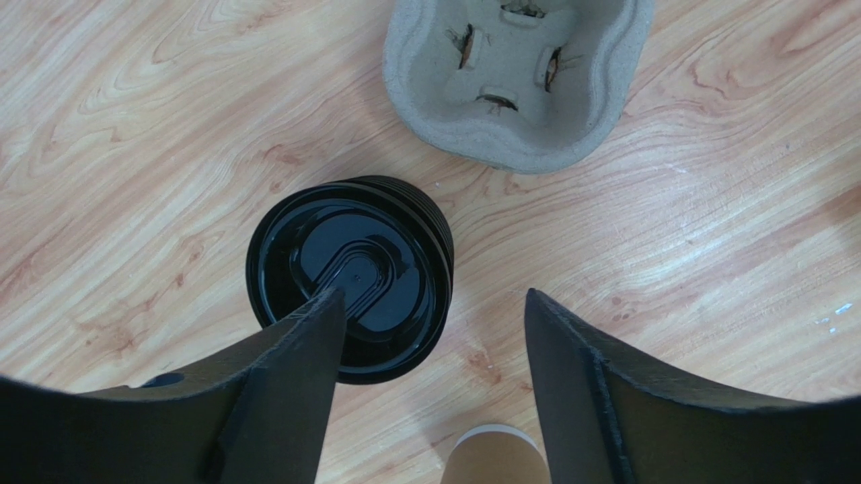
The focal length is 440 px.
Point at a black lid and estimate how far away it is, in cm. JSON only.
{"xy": [354, 236], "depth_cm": 19.6}
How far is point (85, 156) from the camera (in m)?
0.285
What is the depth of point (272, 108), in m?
0.265
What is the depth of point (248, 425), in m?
0.072
